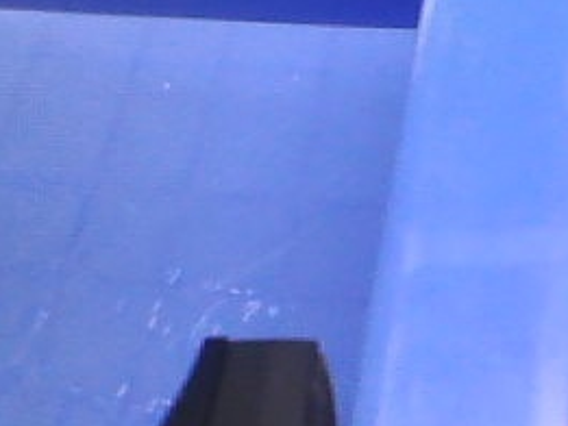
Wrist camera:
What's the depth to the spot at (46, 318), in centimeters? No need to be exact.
Roughly 30cm.

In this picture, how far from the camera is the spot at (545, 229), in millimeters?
It's 118mm away.

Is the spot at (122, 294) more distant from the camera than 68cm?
no

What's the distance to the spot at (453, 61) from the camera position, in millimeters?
131mm or so.

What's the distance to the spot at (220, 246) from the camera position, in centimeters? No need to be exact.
Roughly 30cm from the viewpoint.

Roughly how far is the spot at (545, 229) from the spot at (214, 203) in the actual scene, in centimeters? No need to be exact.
The distance is about 20cm.

